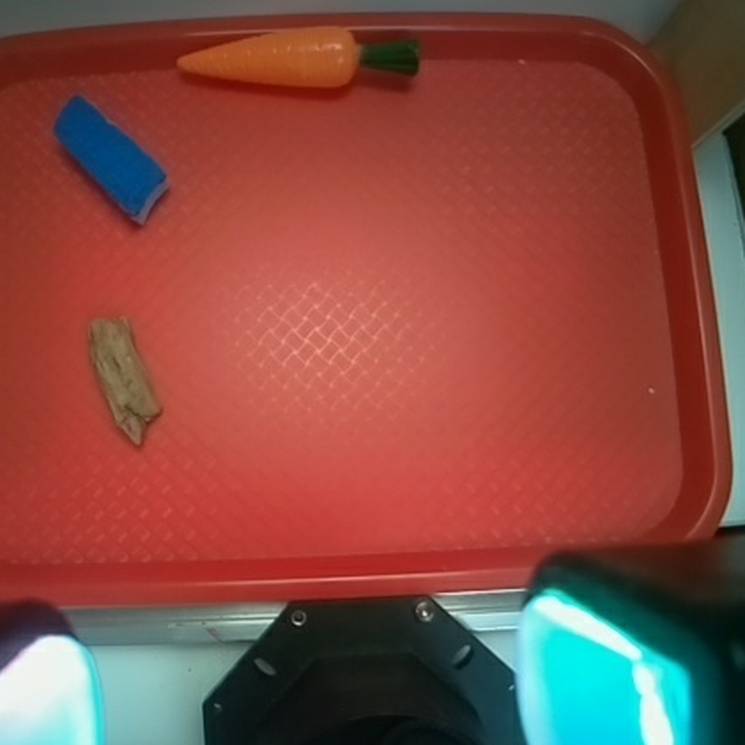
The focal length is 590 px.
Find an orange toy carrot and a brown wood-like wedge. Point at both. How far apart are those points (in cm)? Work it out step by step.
Orange toy carrot: at (282, 59), depth ≈ 29.5 cm
Brown wood-like wedge: at (124, 377), depth ≈ 29.1 cm
Offset in the image plane ≈ 18.4 cm
Depth offset = 29.5 - 29.1 = 0.4 cm
Distance = √(offset in the image plane² + depth offset²) = √(18.4² + 0.4²) = 18.4 cm
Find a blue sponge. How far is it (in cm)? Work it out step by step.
Location: (110, 158)
Edges: (90, 177), (130, 137)
Apparent size = √((130 - 90)² + (177 - 137)²) = 57 px
Physical size ≈ 2.9 cm
Depth = focal length × physical size / apparent size = 590 × 2.9 / 57 = 30.0 cm
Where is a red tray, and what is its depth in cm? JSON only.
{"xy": [485, 354], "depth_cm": 29.9}
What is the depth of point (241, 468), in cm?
29.3
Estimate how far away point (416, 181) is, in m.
0.307
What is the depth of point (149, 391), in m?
0.292
